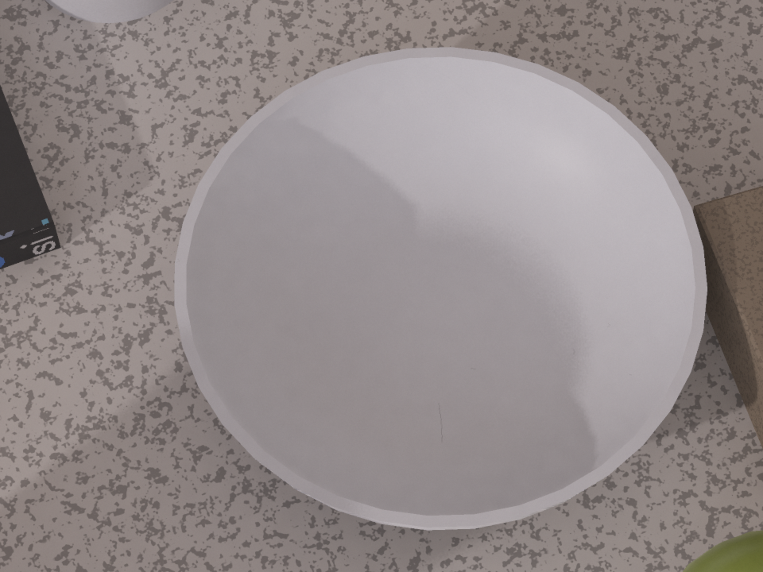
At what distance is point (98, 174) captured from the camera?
680mm

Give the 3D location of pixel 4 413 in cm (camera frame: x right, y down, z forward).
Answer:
(-9.8, 3.3, 65.0)

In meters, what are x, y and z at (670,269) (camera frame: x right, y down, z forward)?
(0.074, -0.004, 0.641)

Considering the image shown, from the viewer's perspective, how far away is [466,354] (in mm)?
652

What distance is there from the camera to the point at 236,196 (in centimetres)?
65.1

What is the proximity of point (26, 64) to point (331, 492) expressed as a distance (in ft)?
0.555

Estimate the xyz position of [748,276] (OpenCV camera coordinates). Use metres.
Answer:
(0.093, -0.003, 0.632)

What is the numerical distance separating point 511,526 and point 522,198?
0.299ft

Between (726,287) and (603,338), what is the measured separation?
36mm

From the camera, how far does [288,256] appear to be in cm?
66.0

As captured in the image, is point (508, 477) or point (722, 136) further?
point (722, 136)

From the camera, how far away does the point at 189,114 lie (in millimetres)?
688

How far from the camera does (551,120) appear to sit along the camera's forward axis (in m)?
0.661

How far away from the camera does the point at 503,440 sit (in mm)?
642

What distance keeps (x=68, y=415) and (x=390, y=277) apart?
3.63 inches

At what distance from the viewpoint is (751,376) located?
634 mm

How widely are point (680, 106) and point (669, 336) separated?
84 millimetres

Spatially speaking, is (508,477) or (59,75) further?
(59,75)

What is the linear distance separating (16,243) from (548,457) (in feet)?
0.498

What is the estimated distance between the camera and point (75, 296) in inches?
26.16
